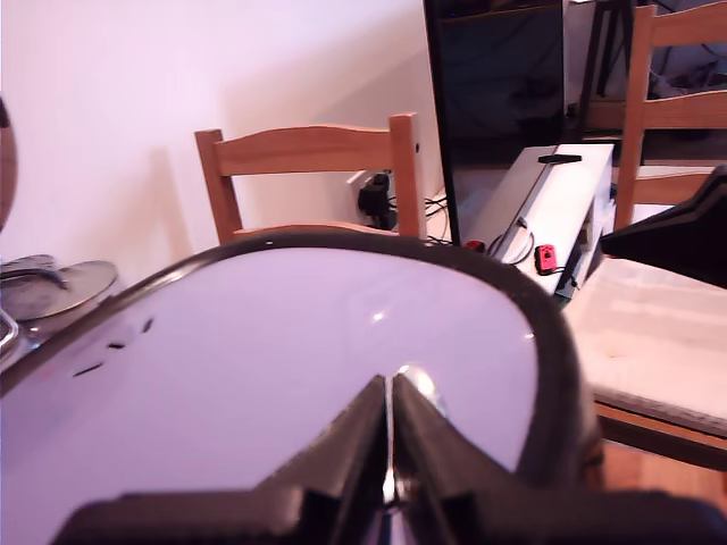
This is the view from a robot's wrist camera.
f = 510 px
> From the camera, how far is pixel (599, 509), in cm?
Roughly 5.4 centimetres.
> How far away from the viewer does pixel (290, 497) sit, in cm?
5.8 centimetres, roughly.
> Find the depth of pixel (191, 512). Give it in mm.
It's about 56 millimetres away.
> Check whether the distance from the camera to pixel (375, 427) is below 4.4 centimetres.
no
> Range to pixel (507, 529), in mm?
Around 52 millimetres.
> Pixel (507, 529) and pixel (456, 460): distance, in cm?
Around 3.6 centimetres.
